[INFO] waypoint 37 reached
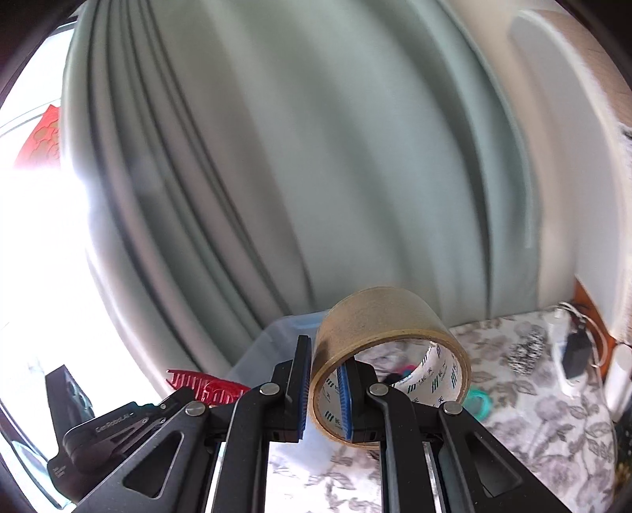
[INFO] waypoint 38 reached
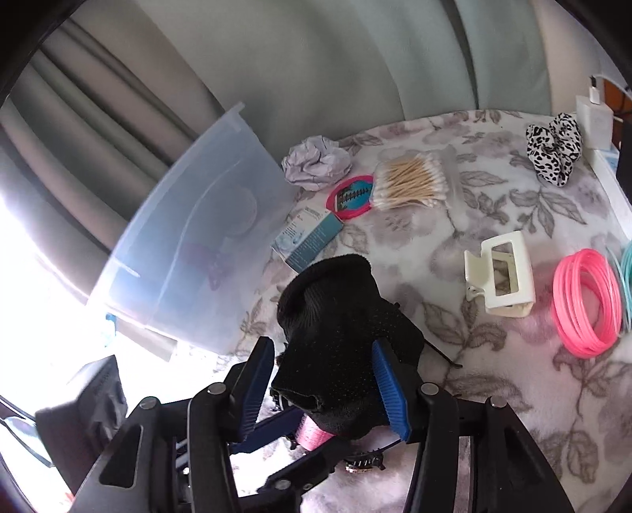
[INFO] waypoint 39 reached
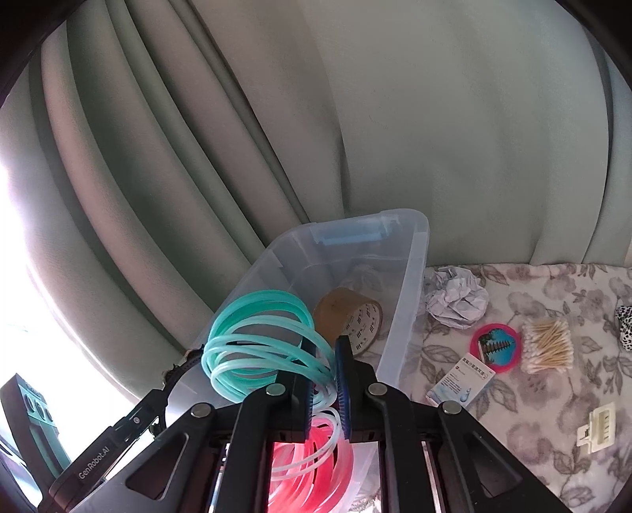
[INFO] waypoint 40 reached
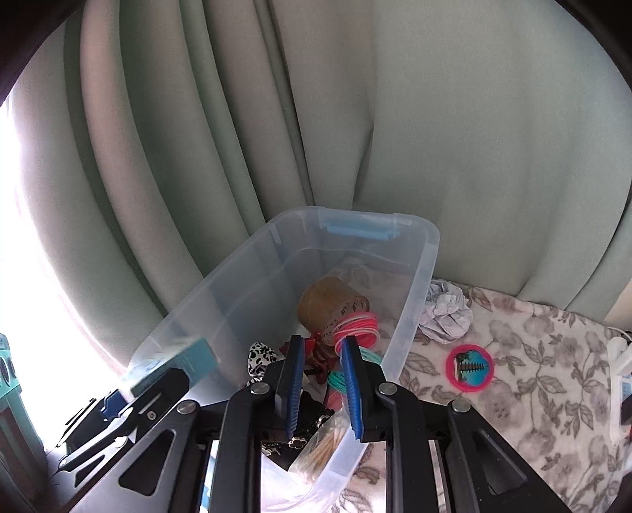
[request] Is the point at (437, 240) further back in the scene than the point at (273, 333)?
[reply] Nope.
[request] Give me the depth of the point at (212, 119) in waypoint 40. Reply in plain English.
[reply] Judging by eye, the point at (212, 119) in waypoint 40 is 21.9 cm from the camera.
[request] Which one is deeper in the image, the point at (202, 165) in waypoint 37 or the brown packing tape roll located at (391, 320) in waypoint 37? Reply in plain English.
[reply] Measured from the camera, the farther of the brown packing tape roll located at (391, 320) in waypoint 37 and the point at (202, 165) in waypoint 37 is the point at (202, 165) in waypoint 37.
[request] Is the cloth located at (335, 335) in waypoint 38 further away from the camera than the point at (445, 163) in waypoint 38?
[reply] Nope.
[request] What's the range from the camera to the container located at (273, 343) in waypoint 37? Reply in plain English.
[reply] Looking through the camera, the container located at (273, 343) in waypoint 37 is about 53.4 cm away.
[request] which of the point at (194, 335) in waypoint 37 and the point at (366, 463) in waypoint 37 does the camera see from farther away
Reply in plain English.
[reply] Of the point at (194, 335) in waypoint 37 and the point at (366, 463) in waypoint 37, the camera is farther from the point at (194, 335) in waypoint 37.
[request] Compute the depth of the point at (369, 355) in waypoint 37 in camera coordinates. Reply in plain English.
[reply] The point at (369, 355) in waypoint 37 has a depth from the camera of 46.2 cm.
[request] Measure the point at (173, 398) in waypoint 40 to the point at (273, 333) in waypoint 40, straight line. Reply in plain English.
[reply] The distance of the point at (173, 398) in waypoint 40 from the point at (273, 333) in waypoint 40 is about 21.3 cm.
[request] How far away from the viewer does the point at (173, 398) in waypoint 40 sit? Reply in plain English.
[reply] Looking through the camera, the point at (173, 398) in waypoint 40 is about 11.4 cm away.
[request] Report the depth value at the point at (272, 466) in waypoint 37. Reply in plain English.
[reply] The point at (272, 466) in waypoint 37 appears at a camera distance of 35.3 cm.
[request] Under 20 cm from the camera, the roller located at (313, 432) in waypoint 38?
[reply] Yep.
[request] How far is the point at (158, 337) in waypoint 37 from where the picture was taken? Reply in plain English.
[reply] The distance between the lens and the point at (158, 337) in waypoint 37 is 32.7 cm.
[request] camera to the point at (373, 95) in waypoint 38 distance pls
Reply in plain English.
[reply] Judging by eye, the point at (373, 95) in waypoint 38 is 26.1 cm from the camera.
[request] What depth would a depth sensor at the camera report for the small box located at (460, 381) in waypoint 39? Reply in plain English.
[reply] From the lens, the small box located at (460, 381) in waypoint 39 is about 21.0 cm away.
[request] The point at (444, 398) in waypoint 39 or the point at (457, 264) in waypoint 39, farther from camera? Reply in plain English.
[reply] Of the point at (444, 398) in waypoint 39 and the point at (457, 264) in waypoint 39, the camera is farther from the point at (457, 264) in waypoint 39.
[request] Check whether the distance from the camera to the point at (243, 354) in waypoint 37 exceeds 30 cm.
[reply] Yep.
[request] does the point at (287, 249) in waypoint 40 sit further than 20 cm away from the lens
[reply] Yep.
